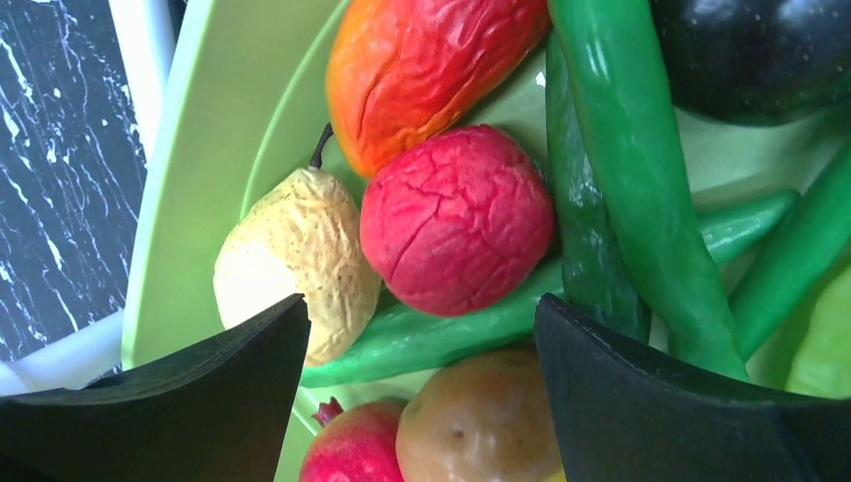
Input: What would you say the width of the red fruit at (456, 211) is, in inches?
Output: roughly 2.4 in
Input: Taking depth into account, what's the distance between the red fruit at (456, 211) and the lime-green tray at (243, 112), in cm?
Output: roughly 9.1 cm
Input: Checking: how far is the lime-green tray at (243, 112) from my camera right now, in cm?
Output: roughly 16.1 cm
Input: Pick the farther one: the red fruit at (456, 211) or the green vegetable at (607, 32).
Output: the red fruit
